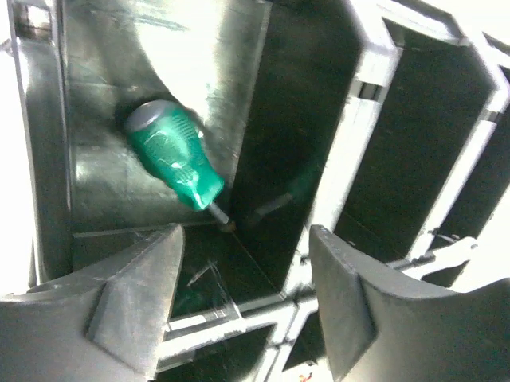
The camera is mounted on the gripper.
To move the black tray near (360,88) farther from the frame's centre, would a right or left pan of the camera help?
left

Looking at a transparency of this image from the side where it reads correctly, is the black tray near (360,88) to the right or left?
right

Which image half, right or left, should the arm drop a lid in so it shares a side with the green screwdriver near (171,163)?
left

